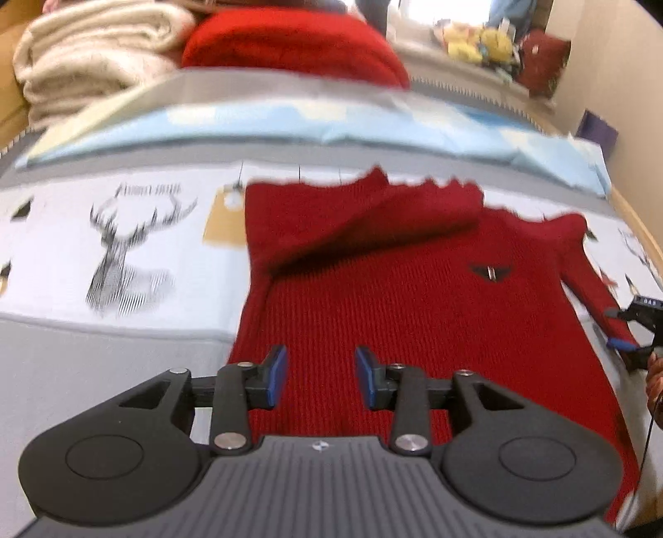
What distance is the red sweater at column 414, row 315 from the camera at (millimeters)? Number only.
Answer: 332
What's the distance to the surface at column 290, row 138 from the camera position (millimeters)? Number only.
Answer: 566
please estimate depth for the surface at column 285, row 94
Answer in millimeters. Number only.
Answer: 633
Tell me the distance from the viewpoint to the surface at column 236, row 377. Answer in millimeters. Number only.
Answer: 92
Depth check: is the surface at column 455, row 51 in front of the surface at column 88, row 366 from the camera's point of view?
Answer: no
how far is the red sweater at column 414, row 315 from the surface at column 285, row 94 in real life
Answer in millimeters. Number only.
Answer: 592
